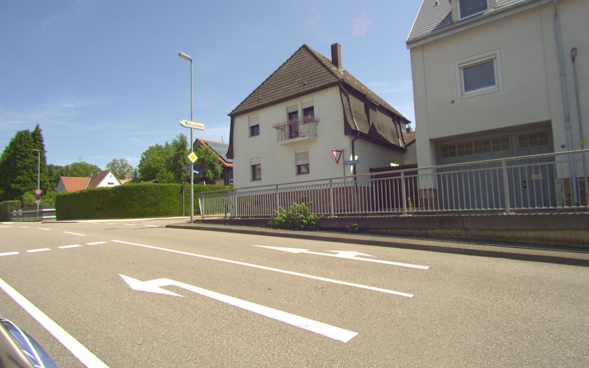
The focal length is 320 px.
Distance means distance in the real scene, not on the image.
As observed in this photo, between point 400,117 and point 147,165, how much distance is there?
207 feet

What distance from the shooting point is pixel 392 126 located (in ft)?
76.0

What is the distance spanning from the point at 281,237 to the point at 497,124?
9.67 meters

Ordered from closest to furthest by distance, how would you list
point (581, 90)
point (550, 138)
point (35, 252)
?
point (35, 252), point (581, 90), point (550, 138)

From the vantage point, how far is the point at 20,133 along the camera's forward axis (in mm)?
49924

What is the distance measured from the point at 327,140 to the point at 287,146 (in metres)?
2.50

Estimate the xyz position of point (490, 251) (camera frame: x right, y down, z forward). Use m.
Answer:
(4.20, 1.40, 7.05)

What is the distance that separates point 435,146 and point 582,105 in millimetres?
5442

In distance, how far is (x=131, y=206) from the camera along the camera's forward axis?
1083 inches

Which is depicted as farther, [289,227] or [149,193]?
[149,193]

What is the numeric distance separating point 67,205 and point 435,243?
34.3m

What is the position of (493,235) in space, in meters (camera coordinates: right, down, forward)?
(4.76, 1.20, 7.86)

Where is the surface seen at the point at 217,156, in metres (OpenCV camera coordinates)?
(-8.31, -2.90, 35.08)

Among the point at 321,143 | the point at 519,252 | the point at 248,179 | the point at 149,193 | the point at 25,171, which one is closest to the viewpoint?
the point at 519,252

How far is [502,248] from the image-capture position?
7.39 metres

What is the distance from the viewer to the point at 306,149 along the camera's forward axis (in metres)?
18.5

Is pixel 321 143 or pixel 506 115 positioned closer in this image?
pixel 506 115

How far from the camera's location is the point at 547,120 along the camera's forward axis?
12122 mm

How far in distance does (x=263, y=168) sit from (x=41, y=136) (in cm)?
4915

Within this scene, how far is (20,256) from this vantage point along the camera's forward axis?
8569 mm

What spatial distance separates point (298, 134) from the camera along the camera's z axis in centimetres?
1877

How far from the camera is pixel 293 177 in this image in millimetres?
19000

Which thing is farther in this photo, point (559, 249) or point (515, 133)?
point (515, 133)
